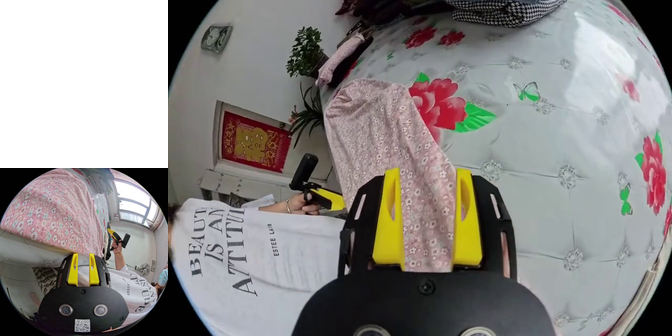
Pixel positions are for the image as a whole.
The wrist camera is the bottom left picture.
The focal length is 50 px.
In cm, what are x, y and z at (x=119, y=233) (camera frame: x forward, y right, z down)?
(162.9, 143.3, -82.8)

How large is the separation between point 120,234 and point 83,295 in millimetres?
2288

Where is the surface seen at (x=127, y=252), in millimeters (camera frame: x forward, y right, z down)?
(1418, 1574, -59)

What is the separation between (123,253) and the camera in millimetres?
1486

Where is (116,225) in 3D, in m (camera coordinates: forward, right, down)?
(1.709, 1.382, -1.264)

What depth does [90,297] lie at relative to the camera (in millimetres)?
40

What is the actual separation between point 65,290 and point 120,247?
0.391 m

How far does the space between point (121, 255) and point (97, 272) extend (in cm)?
37.8

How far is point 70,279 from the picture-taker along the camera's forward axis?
6.4cm

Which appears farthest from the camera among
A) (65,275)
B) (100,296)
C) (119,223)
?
(119,223)

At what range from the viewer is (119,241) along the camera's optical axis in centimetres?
27.9

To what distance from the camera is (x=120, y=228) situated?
1.605m

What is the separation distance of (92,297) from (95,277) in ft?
0.099

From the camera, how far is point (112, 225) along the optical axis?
1777 mm

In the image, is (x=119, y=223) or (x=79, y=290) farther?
(x=119, y=223)

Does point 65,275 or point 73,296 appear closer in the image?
point 73,296

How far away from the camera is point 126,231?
147.1 centimetres

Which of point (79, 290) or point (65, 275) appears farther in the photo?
point (65, 275)

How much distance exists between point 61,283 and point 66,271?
2.2cm

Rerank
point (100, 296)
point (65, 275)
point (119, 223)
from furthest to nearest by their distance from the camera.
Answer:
point (119, 223) > point (65, 275) > point (100, 296)

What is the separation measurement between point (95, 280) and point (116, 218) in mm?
2376

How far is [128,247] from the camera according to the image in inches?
54.90

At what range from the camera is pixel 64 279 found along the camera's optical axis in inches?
2.47
